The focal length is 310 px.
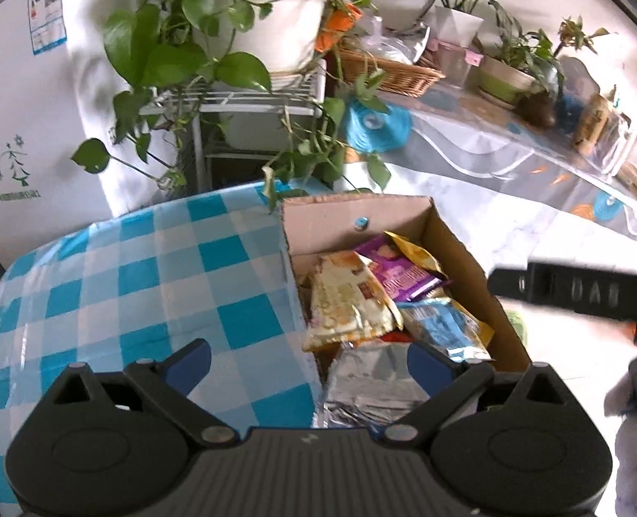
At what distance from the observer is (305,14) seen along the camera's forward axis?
0.303 meters

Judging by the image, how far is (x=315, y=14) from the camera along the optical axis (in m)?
0.315

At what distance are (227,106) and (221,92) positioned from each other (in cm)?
4.6

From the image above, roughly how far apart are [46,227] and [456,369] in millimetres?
631

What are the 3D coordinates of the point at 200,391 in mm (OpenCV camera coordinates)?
(-105, 119, 247)

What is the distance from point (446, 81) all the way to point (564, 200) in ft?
1.207

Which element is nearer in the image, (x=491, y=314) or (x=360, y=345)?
(x=360, y=345)

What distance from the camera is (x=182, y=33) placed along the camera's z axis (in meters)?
0.281

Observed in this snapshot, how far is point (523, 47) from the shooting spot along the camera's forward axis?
0.450m

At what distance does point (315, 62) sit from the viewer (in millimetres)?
367

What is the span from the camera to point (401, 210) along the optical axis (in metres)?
0.359

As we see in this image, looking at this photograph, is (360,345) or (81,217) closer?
(360,345)

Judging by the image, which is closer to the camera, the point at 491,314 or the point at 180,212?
the point at 491,314

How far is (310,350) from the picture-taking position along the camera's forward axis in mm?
215

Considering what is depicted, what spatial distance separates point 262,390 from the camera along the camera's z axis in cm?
25.7

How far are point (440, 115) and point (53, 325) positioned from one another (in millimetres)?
605

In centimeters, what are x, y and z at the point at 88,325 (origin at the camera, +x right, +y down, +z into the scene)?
(-25.5, 7.2, 27.1)
